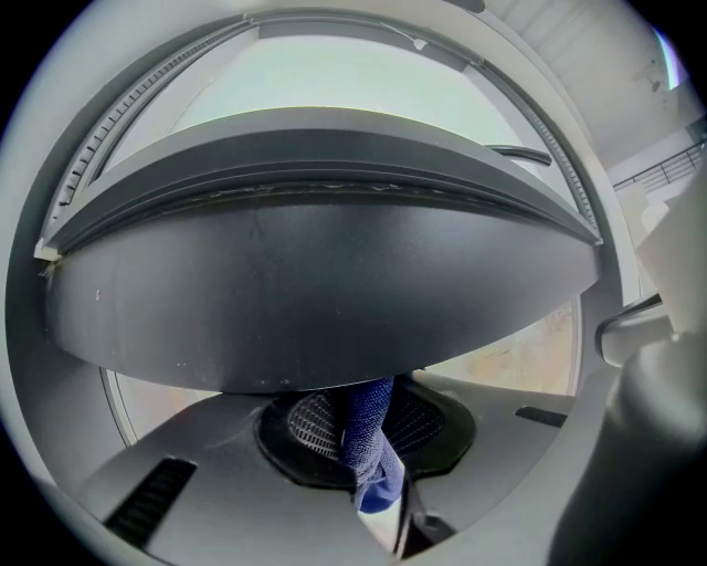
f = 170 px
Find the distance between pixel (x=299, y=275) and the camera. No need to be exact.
That's 6 cm.
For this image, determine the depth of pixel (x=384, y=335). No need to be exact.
It's about 7 cm away.
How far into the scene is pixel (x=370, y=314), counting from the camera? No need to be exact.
Depth: 7 cm.
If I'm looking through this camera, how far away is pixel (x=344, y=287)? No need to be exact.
It's roughly 7 cm from the lens.
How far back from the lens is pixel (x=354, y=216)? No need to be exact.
Estimated at 7 cm.
